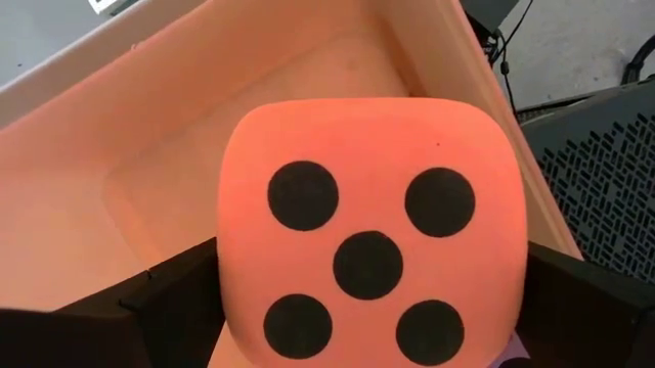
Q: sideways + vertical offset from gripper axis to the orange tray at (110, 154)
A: Left: 114 mm and up: 15 mm.
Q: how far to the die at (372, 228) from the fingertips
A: 34 mm.
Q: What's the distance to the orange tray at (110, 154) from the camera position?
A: 154 mm.
